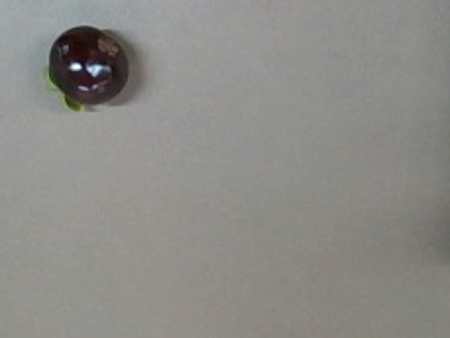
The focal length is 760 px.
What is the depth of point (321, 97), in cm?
61.1
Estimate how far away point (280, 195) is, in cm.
62.3
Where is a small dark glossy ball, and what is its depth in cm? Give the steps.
Location: (85, 57)
Endpoints: (59, 36), (117, 95)
Span in the image = √((117 − 59)² + (95 − 36)²) = 83 px
True span ≈ 6.1 cm
Depth = focal length × true span ÷ span in the image = 760 × 6.1 ÷ 83 = 55.9 cm
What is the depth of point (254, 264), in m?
0.633
